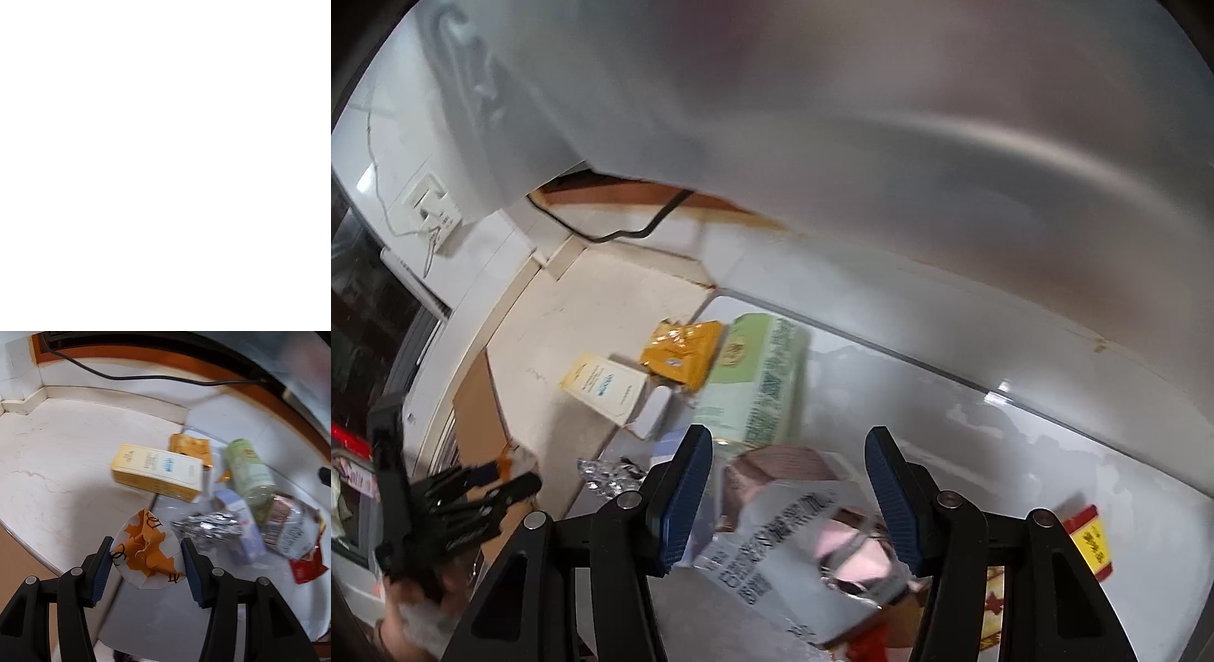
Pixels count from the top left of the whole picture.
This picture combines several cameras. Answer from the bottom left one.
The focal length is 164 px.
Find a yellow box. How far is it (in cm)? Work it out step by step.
Pixel: (158, 474)
Opposite edges: (113, 458), (203, 483)
Size in the image = sqrt((203 - 113)^2 + (483 - 458)^2) = 93 px
Physical size ≈ 11.7 cm
Depth = focal length * physical size / size in the image = 164 * 11.7 / 93 = 20.6 cm
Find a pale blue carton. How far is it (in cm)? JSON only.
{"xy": [245, 526], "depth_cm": 18.3}
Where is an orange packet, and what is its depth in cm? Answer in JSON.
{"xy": [191, 449], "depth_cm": 24.2}
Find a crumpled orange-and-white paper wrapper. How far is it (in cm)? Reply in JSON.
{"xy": [147, 555], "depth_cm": 9.4}
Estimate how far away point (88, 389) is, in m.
0.30
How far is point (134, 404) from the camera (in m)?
0.30
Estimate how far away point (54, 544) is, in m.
0.18
